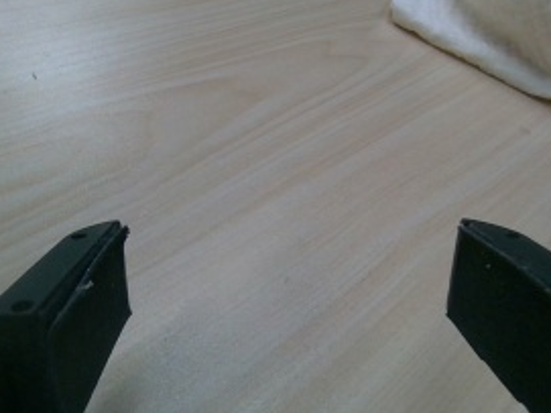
### At what distance from the camera does point (198, 251) appear? In metres, please. Return JSON.
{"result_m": 0.152}

### How far is point (131, 17) from where the picture was taken? In metres, please. Return JSON.
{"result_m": 0.227}

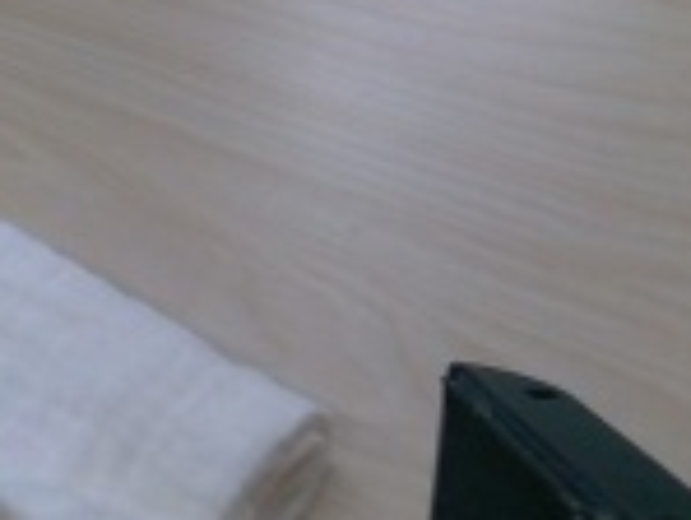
### At what distance from the camera does point (447, 494) appear? In metres, please. Return JSON.
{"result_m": 0.101}

### How far is point (164, 341) from where the picture was taken? In metres, please. Return JSON.
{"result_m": 0.202}

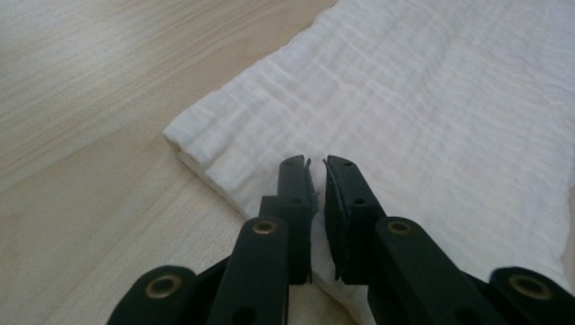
### At what distance from the camera does point (520, 225) appear? In metres, please. Return JSON.
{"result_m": 0.109}

### How far is point (349, 239) from where the picture was taken? In metres, please. Return JSON.
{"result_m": 0.076}

